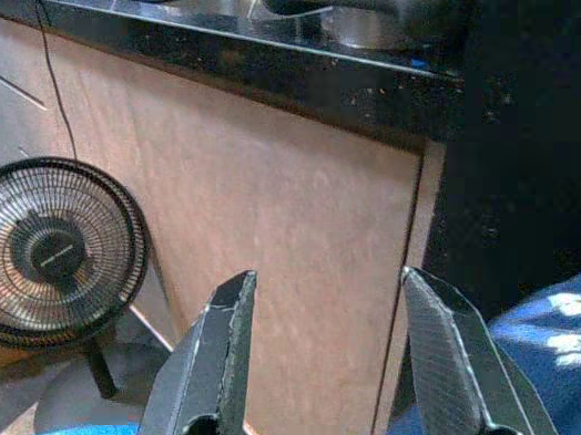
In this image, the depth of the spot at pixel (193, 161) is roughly 24.1 inches.
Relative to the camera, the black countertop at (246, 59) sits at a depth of 16.9 inches.
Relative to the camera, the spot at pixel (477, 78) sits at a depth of 9.1 inches.
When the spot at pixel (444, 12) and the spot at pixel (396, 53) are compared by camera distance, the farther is the spot at pixel (396, 53).
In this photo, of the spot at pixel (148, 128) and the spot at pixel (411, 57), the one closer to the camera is the spot at pixel (411, 57).
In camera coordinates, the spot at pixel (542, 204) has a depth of 9.1 inches.
